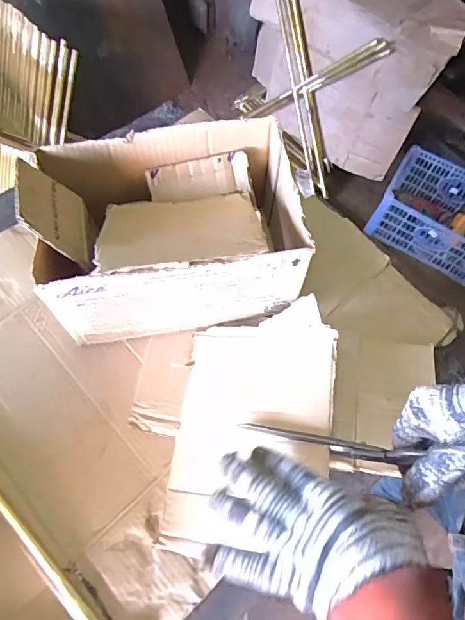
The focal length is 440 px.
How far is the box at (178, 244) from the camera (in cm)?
51.2
